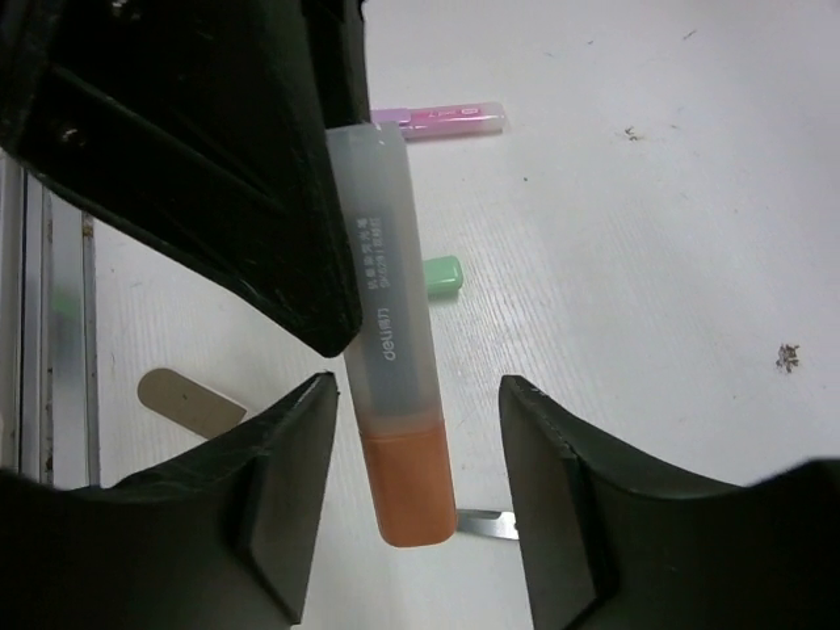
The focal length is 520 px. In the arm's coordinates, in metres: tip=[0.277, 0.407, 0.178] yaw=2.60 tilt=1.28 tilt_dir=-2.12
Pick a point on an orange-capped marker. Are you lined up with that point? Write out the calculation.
Orange-capped marker: at (394, 355)
Where the gripper would land if lowered straight down: (415, 385)
Gap right in the picture ~ -0.006 m
Gap up in the picture ~ 0.000 m
Picture right, in the arm's axes = (cos(yaw), sin(yaw)) = (cos(2.60), sin(2.60)) = (-0.857, 0.516)
Picture up, in the arm's axes = (-sin(yaw), cos(yaw)) = (-0.516, -0.857)
Move = gap right * picture right + gap up * picture up = -0.006 * (-0.857, 0.516) + 0.000 * (-0.516, -0.857) = (0.005, -0.003) m
New position = tip + move = (0.277, 0.407) + (0.005, -0.003) = (0.282, 0.404) m
Length of the move = sqrt(0.005**2 + (-0.003)**2) = 0.006 m
Lined up (within 0.02 m)? 0.006 < 0.02, so yes
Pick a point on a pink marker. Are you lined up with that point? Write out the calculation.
Pink marker: at (440, 122)
Where the gripper would land if lowered straight down: (415, 385)
Gap right in the picture ~ 0.022 m
Gap up in the picture ~ 0.251 m
Picture right, in the arm's axes = (cos(yaw), sin(yaw)) = (cos(2.60), sin(2.60)) = (-0.857, 0.516)
Picture up, in the arm's axes = (-sin(yaw), cos(yaw)) = (-0.516, -0.857)
Move = gap right * picture right + gap up * picture up = 0.022 * (-0.857, 0.516) + 0.251 * (-0.516, -0.857) = (-0.148, -0.204) m
New position = tip + move = (0.277, 0.407) + (-0.148, -0.204) = (0.129, 0.203) m
Length of the move = sqrt((-0.148)**2 + (-0.204)**2) = 0.252 m
Lined up (within 0.02 m)? 0.252 >= 0.02, so no
